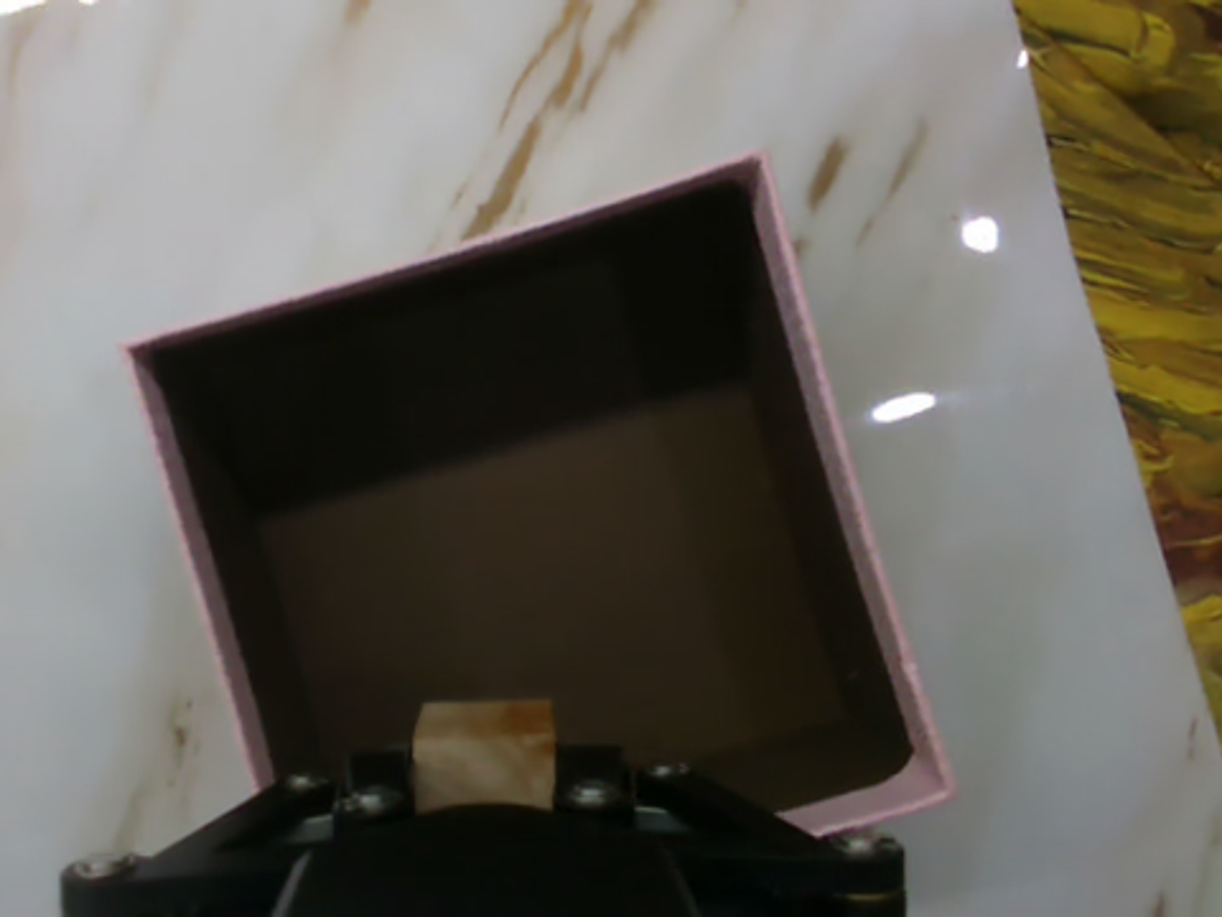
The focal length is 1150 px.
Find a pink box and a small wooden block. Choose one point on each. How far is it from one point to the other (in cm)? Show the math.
Pink box: pixel (505, 449), depth ≈ 31.5 cm
Small wooden block: pixel (482, 742), depth ≈ 14.6 cm
Offset in the image plane ≈ 3.7 cm
Depth offset = 31.5 − 14.6 = 16.9 cm
Total distance = √(offset in the image plane² + depth offset²) = √(3.7² + 16.9²) = 17.3 cm
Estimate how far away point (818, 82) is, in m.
0.317
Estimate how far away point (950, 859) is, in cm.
31.8
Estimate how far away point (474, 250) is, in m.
0.251
